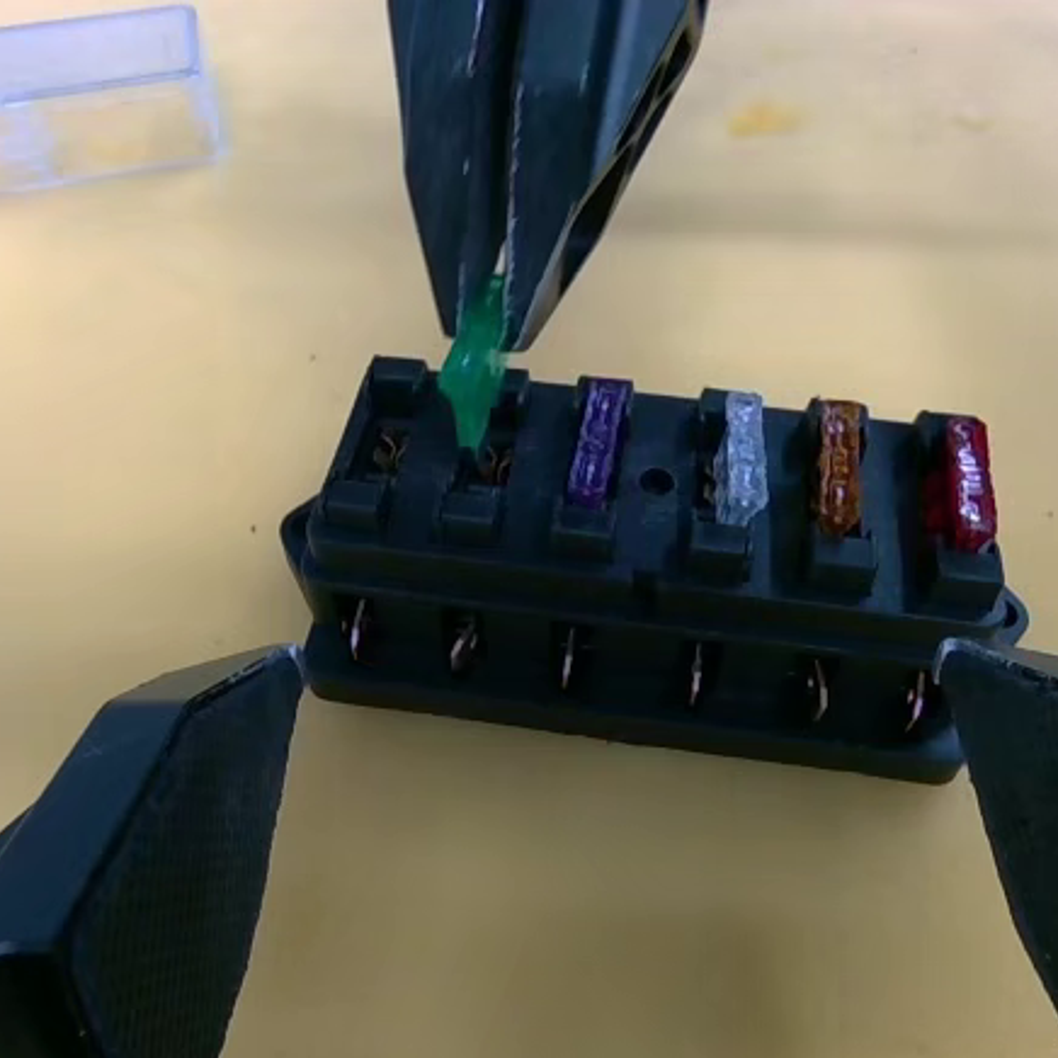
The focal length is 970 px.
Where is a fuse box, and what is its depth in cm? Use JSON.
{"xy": [714, 571], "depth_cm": 12.2}
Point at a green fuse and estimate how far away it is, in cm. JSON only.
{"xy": [471, 370], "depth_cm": 12.0}
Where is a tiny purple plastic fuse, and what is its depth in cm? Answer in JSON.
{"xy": [607, 399], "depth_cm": 12.9}
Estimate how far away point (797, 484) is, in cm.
13.3
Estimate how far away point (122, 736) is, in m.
0.073
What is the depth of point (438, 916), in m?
0.122
